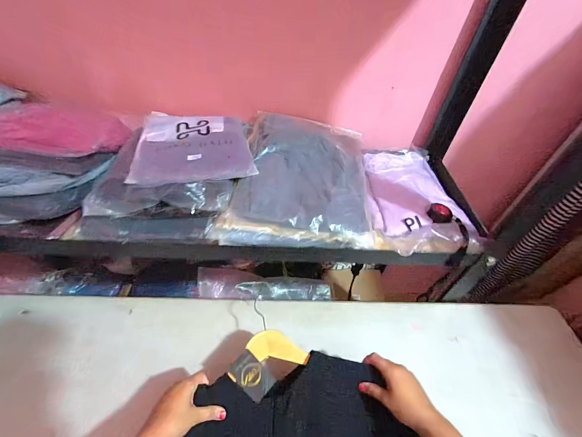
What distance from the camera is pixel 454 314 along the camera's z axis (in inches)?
25.78

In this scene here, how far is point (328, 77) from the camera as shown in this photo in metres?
0.805

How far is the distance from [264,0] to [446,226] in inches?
32.53

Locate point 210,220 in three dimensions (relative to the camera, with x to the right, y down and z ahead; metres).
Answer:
(-0.175, 0.005, 0.598)

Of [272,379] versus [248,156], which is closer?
[272,379]

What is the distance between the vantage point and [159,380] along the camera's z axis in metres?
0.561

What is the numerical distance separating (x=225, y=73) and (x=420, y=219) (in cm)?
74.9

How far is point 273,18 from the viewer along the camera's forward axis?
839 millimetres

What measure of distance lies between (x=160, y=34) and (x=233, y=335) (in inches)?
37.20

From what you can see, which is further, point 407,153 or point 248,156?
point 407,153

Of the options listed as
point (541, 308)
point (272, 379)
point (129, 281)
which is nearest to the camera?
point (272, 379)

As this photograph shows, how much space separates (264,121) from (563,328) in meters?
0.908

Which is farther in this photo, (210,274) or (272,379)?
(210,274)

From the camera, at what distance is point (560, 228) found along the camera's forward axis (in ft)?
2.541

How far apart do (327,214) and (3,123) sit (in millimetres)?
652

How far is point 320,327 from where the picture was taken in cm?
80.9

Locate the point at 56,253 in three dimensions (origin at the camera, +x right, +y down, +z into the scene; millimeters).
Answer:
(-917, 135, 1074)

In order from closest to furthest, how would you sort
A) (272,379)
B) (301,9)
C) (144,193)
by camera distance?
(272,379) → (144,193) → (301,9)

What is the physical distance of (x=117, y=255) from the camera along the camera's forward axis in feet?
3.811

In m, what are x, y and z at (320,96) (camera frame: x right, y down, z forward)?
(0.088, -0.366, 0.826)

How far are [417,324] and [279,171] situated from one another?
0.529 m

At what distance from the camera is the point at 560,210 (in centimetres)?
76.4

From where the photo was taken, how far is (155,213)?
58.6 cm
